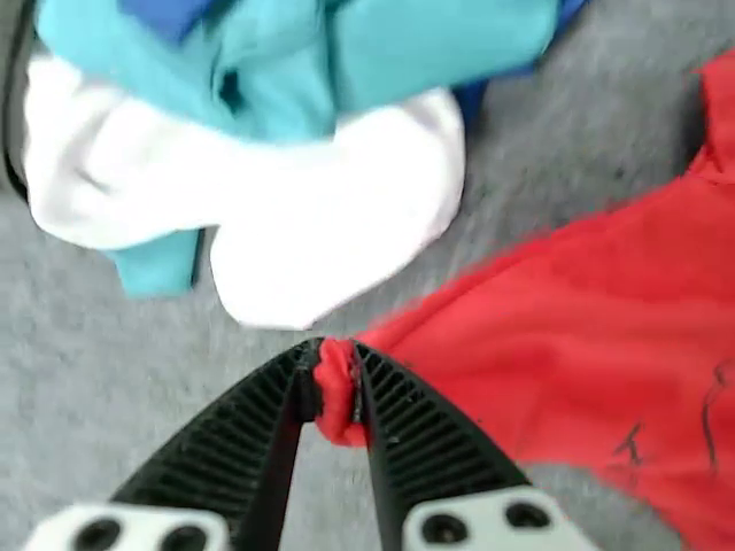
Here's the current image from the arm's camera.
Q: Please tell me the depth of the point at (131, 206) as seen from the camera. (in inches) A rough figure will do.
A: roughly 8in
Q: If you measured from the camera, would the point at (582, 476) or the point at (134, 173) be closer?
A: the point at (134, 173)
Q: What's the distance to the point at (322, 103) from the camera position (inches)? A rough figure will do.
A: roughly 6in
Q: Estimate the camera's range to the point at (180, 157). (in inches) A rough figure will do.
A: roughly 8in
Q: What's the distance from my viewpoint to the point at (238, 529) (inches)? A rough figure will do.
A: roughly 3in
